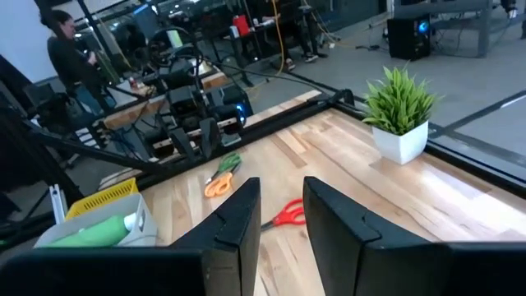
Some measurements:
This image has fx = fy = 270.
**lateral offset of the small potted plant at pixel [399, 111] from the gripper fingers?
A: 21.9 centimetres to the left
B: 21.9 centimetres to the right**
B

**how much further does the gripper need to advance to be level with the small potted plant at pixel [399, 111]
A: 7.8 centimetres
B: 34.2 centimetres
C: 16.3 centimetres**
B

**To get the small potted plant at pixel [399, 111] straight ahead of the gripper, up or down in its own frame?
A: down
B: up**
A

